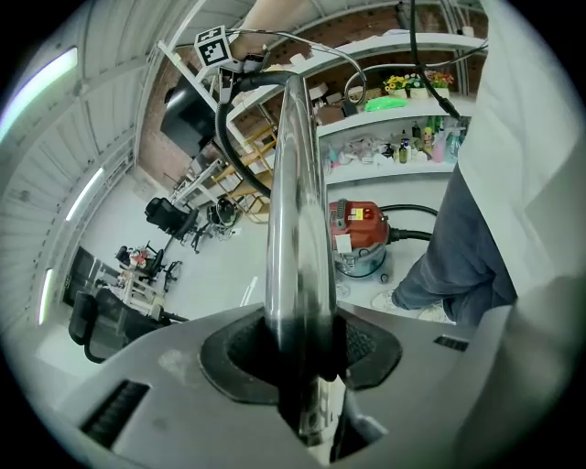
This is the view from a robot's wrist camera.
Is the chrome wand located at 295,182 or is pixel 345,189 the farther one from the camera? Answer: Pixel 345,189
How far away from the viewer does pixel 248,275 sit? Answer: 121.2 cm
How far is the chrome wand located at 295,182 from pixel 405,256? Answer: 89.3 cm
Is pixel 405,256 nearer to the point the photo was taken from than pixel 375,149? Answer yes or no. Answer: Yes
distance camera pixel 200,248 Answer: 207.0 cm
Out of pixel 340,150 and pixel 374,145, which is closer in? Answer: Pixel 374,145
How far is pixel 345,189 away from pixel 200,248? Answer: 235.5 cm
